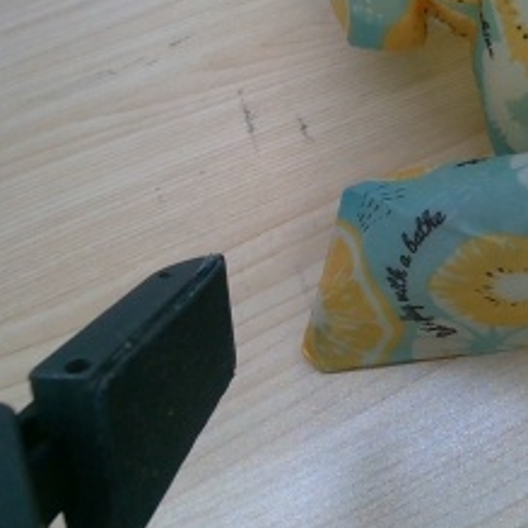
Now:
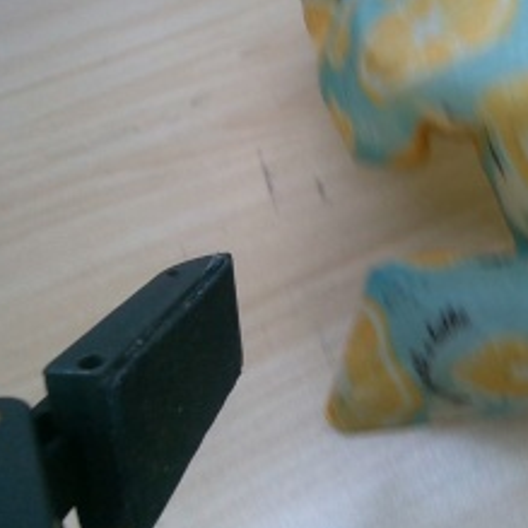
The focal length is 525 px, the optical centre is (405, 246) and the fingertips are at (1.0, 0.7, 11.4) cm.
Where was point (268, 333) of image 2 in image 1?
[246, 275]
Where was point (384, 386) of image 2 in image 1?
[362, 318]
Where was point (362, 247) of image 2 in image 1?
[346, 184]
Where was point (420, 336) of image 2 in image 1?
[396, 249]
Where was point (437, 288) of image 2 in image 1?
[413, 195]
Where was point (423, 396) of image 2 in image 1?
[404, 328]
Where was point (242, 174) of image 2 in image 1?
[221, 115]
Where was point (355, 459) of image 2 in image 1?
[336, 399]
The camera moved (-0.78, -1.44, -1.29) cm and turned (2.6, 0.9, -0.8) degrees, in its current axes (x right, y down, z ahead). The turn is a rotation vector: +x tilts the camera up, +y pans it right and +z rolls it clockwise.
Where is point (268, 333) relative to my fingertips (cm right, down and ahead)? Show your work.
Same point in image 1: (246, 275)
Lens distortion: small
Corrected for the turn = (246, 275) rotated by (-2.6, -0.9, 0.8) degrees = (236, 297)
Parallax in y = 297 - 333 = -36 px
Pixels from centre = 297 - 246 = 51 px
Depth = (focal length × move down - pixels from centre × move ahead) / parallax = (525 × (-1.44) - 51 × (-1.29)) / (-36) = (-756 - (-65.79)) / (-36) = -690.21 / (-36) = 19.2 cm
Right of the camera = (x - centre x) × depth / focal length = (268 - 405) × 19.2 / 525 = -5.0 cm
Down from the camera = (y - centre y) × depth / focal length = (333 - 246) × 19.2 / 525 = 3.2 cm
Offset = (right, down, depth) - fingertips = (-5.0, 3.2, 19.2) - (1.0, 0.7, 11.4) = (-6.0, 2.5, 7.8) cm
Would closing now pinch that exact spot? no
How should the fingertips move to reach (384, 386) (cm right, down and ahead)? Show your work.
Same point in image 1: (362, 318)
Lens distortion: small
Corrected for the turn = (362, 318) rotated by (-2.6, -0.9, 0.8) degrees = (352, 342)
Parallax in y = 342 - 386 = -44 px
Pixels from centre = 342 - 246 = 96 px
Depth = (focal length × move down - pixels from centre × move ahead) / parallax = (525 × (-1.44) - 96 × (-1.29)) / (-44) = (-756 - (-123.84)) / (-44) = -632.16 / (-44) = 14.4 cm
Right of the camera = (x - centre x) × depth / focal length = (384 - 405) × 14.4 / 525 = -0.6 cm
Down from the camera = (y - centre y) × depth / focal length = (386 - 246) × 14.4 / 525 = 3.8 cm
Offset = (right, down, depth) - fingertips = (-0.6, 3.8, 14.4) - (1.0, 0.7, 11.4) = (-1.6, 3.1, 3.0) cm
Would closing now pinch that exact spot? no
